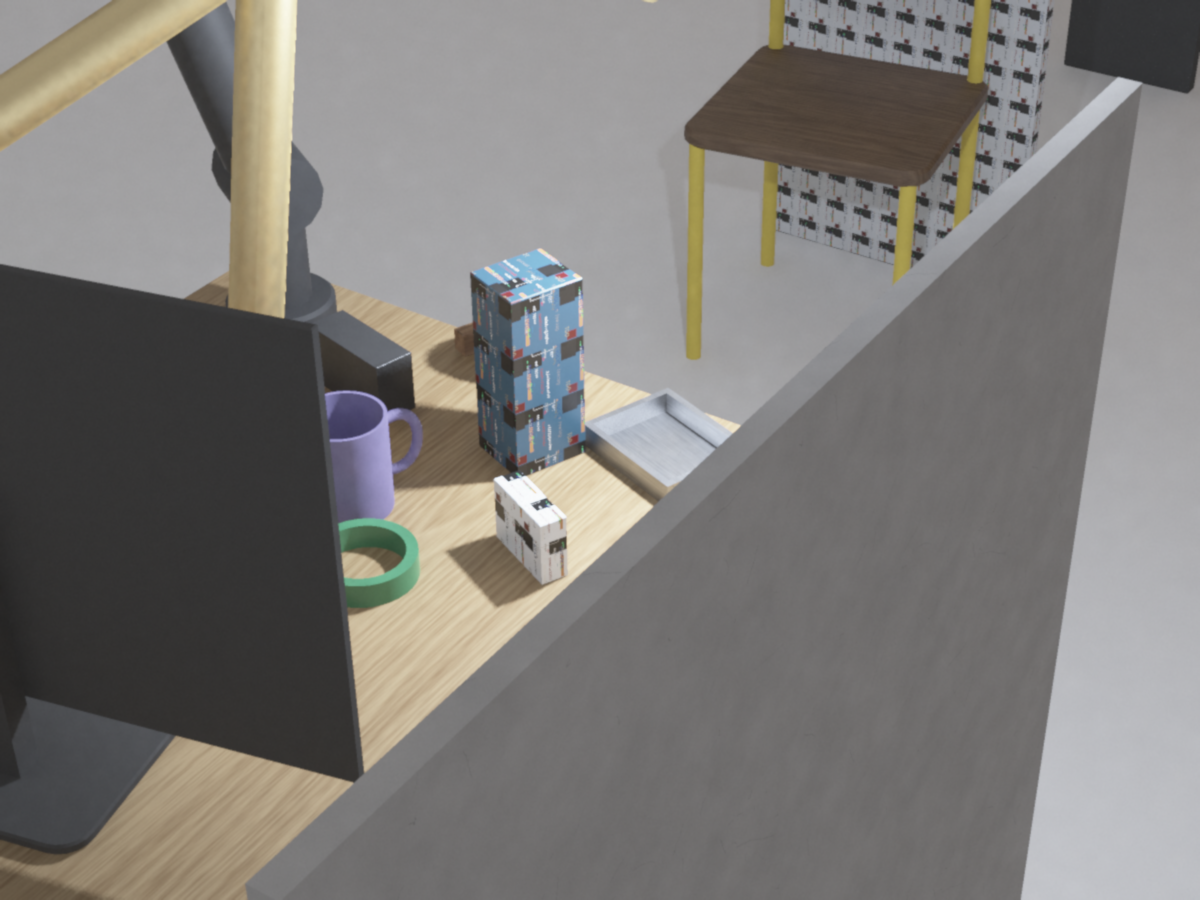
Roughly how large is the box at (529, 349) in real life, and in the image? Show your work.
Actual span ≈ 20.6 cm
Edges: (525, 253), (536, 471)
Apparent span = √((536 - 525)² + (471 - 253)²) = 218 px
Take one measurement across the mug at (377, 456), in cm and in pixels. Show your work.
Actual span ≈ 11.1 cm
Edges: (372, 396), (384, 518)
Apparent span = √((384 - 372)² + (518 - 396)²) = 123 px
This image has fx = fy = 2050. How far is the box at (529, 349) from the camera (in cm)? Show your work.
Depth = focal length × actual span / apparent span = 2050 × 20.6 / 218 = 193.7 cm
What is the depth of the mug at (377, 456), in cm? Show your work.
Depth = focal length × actual span / apparent span = 2050 × 11.1 / 123 = 185.0 cm
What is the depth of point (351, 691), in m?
1.432
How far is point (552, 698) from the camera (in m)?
1.062
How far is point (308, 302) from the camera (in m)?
2.120
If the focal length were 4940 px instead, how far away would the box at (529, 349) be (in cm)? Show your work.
Depth = focal length × actual span / apparent span = 4940 × 20.6 / 218 = 466.8 cm
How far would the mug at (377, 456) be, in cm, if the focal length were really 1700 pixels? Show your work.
Depth = focal length × actual span / apparent span = 1700 × 11.1 / 123 = 153.4 cm
